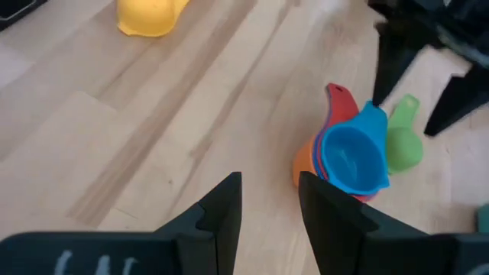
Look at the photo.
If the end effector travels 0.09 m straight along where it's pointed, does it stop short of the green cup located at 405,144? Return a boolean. true
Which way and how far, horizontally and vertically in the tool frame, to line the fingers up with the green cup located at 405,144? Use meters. The alignment correction needed for the green cup located at 405,144 in the end effector's frame is 0.190 m right and 0.060 m down.
